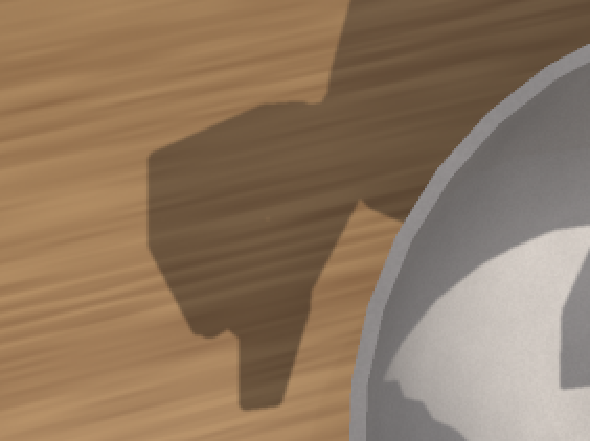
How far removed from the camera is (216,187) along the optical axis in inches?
6.31

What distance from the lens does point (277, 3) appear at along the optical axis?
0.156 metres

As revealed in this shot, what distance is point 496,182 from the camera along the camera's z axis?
0.136 m

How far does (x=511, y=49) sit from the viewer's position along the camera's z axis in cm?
15.4

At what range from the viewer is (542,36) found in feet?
0.502

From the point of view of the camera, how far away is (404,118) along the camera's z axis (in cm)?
15.6

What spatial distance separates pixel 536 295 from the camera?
154mm
